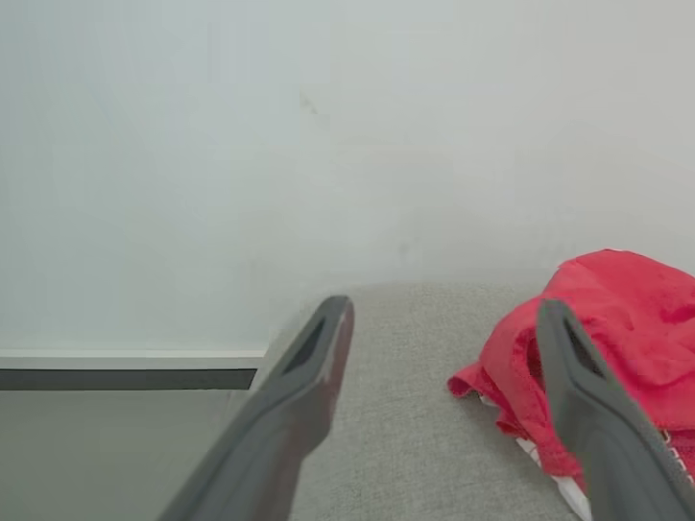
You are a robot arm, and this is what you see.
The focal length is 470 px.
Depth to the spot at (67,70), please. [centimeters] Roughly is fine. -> Roughly 56 centimeters.
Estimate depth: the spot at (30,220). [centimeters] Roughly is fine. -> It's 64 centimeters away.
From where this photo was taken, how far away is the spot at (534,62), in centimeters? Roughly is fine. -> It's about 54 centimeters away.
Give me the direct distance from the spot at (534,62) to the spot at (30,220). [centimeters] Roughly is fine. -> About 63 centimeters.
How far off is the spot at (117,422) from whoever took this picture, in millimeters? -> About 712 millimeters.
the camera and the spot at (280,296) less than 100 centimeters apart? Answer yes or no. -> Yes
